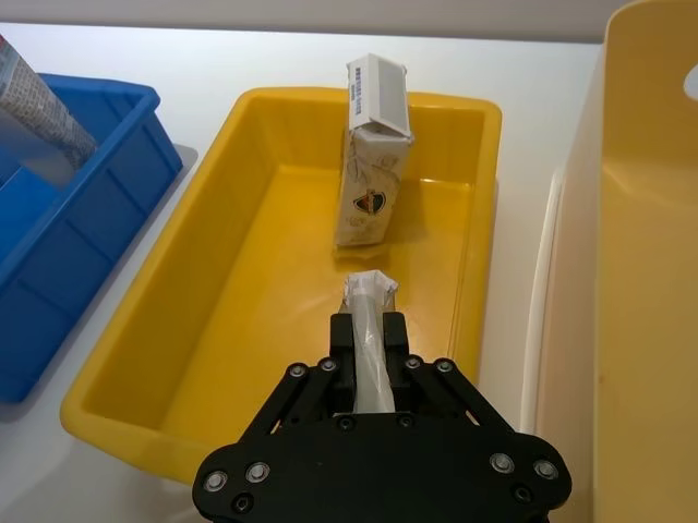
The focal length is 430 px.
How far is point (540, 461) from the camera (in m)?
0.106
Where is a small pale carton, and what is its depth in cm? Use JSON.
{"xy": [378, 135], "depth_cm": 21.8}
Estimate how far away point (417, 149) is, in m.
0.308
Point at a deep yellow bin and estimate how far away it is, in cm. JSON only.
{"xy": [231, 300], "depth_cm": 29.4}
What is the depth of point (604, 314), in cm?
26.1
